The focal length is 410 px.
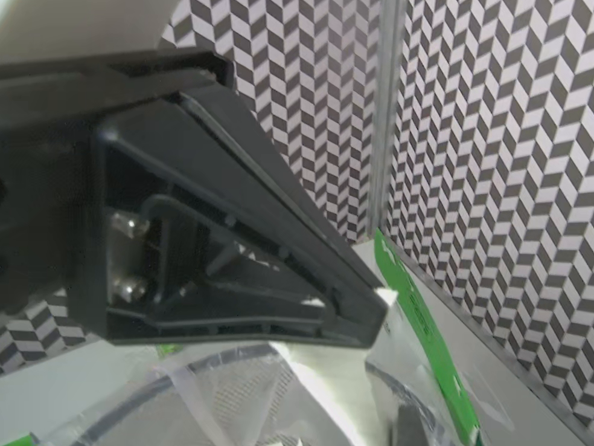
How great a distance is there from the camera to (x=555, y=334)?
0.488m

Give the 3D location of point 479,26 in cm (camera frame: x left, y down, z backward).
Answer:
(-24.0, -24.0, -48.6)

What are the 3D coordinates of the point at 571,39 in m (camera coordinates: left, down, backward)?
(-0.296, -0.184, -0.385)

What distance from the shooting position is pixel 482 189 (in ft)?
1.791

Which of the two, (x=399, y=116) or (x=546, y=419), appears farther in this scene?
(x=399, y=116)

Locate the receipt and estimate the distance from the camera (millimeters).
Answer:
[341,405], 95 millimeters

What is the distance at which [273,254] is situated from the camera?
0.343ft

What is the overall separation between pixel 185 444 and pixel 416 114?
0.533 m

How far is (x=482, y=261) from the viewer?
1.890 ft

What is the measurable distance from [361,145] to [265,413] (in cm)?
55.7

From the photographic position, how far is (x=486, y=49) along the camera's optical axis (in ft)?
1.596

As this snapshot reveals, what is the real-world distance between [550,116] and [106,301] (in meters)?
0.485

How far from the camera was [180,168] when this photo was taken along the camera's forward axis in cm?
9.7

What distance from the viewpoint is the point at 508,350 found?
1.851 ft

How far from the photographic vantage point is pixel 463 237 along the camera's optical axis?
603 mm

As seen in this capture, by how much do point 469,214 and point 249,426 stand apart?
0.427 metres

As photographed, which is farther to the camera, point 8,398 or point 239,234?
point 8,398

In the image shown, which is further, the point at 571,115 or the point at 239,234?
the point at 571,115
